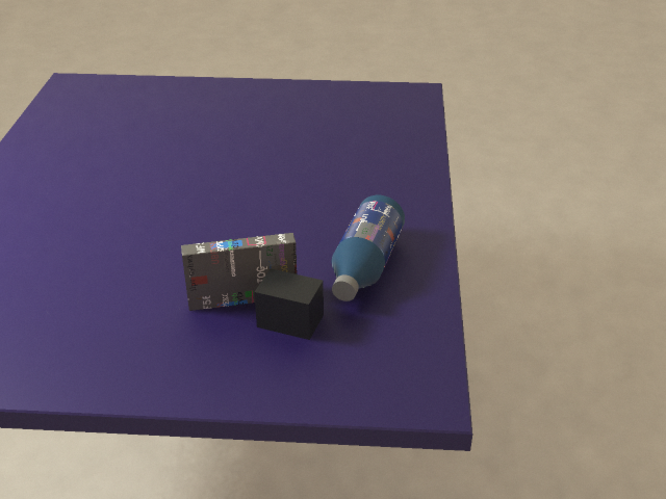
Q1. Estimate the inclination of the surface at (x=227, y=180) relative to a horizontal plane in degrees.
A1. About 0 deg

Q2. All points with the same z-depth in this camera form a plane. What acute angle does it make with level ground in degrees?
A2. About 54 deg

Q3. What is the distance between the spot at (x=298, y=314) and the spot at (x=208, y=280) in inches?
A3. About 4.8 inches

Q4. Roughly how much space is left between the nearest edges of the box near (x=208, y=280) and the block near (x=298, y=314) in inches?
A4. About 0.2 inches

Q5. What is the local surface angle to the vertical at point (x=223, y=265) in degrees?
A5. About 0 deg

